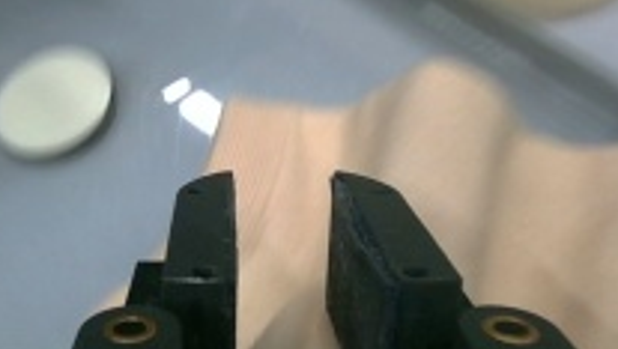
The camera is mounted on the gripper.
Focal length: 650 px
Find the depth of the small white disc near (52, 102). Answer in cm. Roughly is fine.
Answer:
I'd say 17cm.
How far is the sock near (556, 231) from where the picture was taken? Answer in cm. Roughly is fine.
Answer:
Depth: 11cm.
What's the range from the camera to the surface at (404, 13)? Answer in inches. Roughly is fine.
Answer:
That's 7in.
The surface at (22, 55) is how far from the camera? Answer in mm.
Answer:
Maybe 190mm.
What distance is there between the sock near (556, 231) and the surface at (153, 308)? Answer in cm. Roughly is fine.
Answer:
Looks like 7cm.
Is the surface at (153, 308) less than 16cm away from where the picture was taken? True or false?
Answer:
True.
